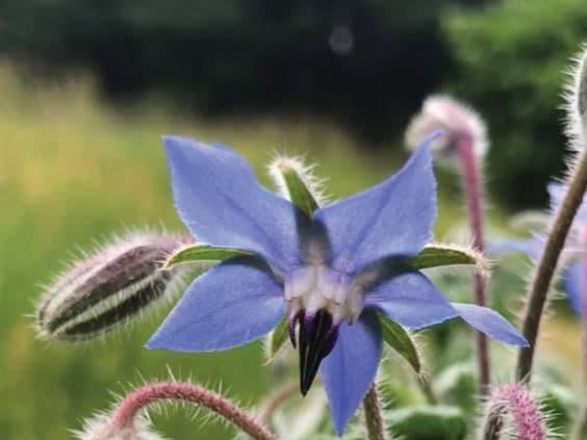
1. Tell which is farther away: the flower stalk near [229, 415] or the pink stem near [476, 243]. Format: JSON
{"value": "pink stem"}
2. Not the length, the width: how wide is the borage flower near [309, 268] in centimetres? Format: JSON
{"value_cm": 2.5}
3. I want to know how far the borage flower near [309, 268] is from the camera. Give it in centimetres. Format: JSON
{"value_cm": 11.5}
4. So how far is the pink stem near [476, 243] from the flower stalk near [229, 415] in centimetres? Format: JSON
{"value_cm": 3.8}
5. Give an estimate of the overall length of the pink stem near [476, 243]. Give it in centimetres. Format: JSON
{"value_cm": 2.5}
